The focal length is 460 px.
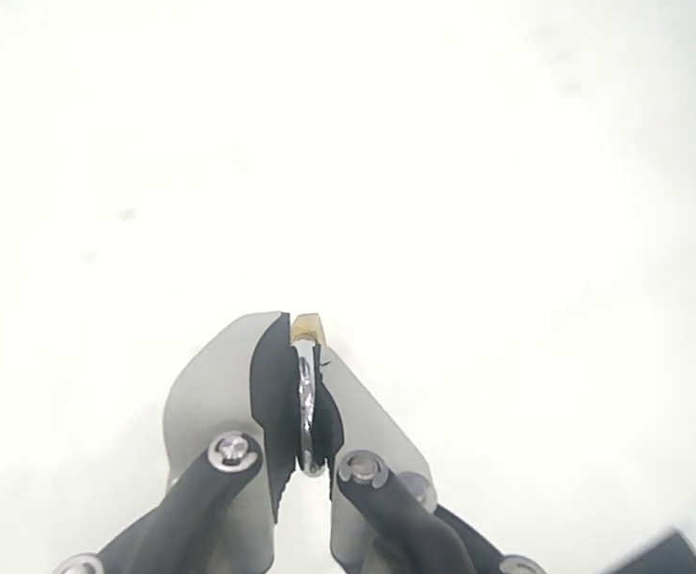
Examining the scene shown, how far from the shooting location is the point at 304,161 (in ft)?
0.701

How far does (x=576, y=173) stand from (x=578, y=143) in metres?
0.015

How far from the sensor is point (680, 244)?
0.240m

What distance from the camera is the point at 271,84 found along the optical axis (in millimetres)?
216

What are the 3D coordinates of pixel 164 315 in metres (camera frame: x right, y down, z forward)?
(-0.081, 0.012, 0.194)

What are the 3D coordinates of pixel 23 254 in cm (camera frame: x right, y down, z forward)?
(-14.2, -1.5, 18.7)

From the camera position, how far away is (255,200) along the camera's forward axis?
208mm

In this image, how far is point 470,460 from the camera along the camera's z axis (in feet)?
0.688

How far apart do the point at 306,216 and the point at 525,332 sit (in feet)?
0.380

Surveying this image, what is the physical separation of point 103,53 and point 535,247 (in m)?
0.217

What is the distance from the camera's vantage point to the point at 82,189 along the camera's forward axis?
0.196m

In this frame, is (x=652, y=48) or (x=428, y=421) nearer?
(x=428, y=421)

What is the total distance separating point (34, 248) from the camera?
18.9 cm

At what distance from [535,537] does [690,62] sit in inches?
10.12

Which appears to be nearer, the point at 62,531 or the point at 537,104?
the point at 62,531

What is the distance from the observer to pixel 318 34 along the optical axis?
0.224m

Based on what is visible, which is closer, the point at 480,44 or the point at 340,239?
the point at 340,239
